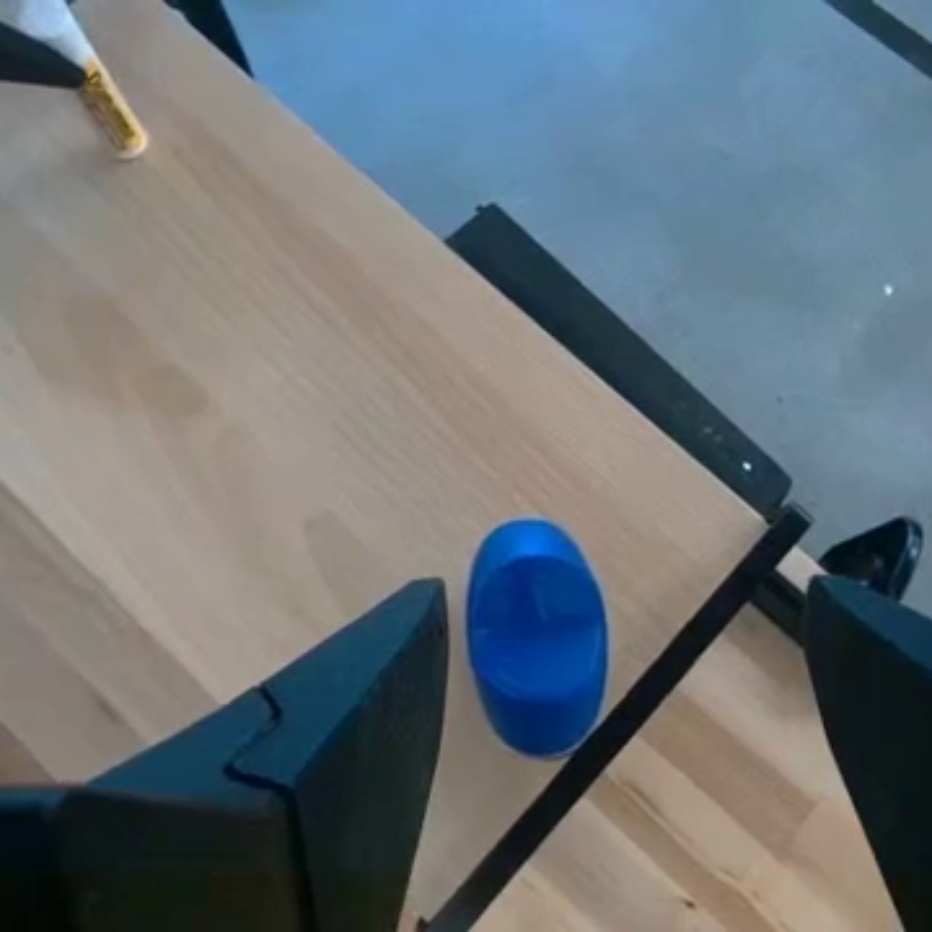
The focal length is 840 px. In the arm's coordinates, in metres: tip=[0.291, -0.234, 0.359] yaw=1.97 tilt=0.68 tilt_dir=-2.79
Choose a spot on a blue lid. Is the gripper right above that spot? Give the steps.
Blue lid: pixel (542, 635)
Where the gripper would land: (580, 682)
Error right in the picture ≈ -0.011 m
Error up in the picture ≈ 0.013 m
Picture right, in the arm's axes = (cos(yaw), sin(yaw)) = (cos(1.97), sin(1.97)) = (-0.389, 0.921)
Picture up, in the arm's axes = (-sin(yaw), cos(yaw)) = (-0.921, -0.389)
Move = error right × picture right + error up × picture up = -0.011 × (-0.389, 0.921) + 0.013 × (-0.921, -0.389) = (-0.008, -0.015) m
Goal = tip + move = (0.291, -0.234) + (-0.008, -0.015) = (0.283, -0.249) m
Length of the move = √((-0.008)² + (-0.015)²) = 0.017 m
Lined up (within 0.02 m)? 0.017 < 0.02, so yes
